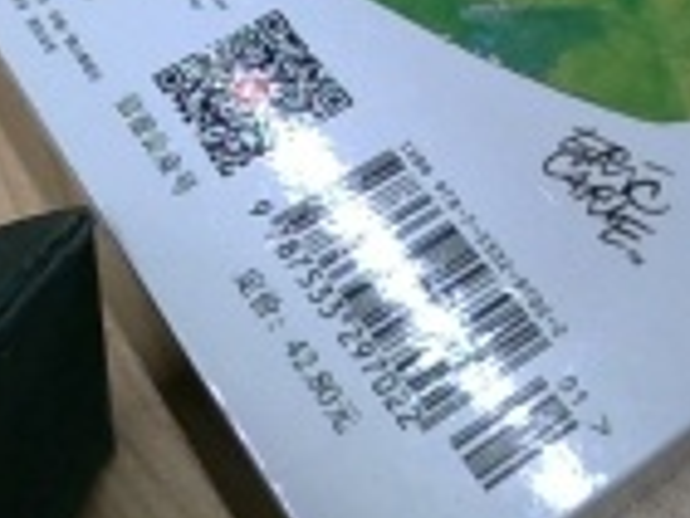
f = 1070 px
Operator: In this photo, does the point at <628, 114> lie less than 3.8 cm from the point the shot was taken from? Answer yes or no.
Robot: no
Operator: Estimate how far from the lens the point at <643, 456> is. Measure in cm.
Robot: 7.7
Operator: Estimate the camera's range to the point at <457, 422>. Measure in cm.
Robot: 7.8
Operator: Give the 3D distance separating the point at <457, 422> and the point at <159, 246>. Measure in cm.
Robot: 2.8
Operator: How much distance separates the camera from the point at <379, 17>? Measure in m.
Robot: 0.094
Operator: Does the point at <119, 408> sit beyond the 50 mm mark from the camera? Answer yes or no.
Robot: yes
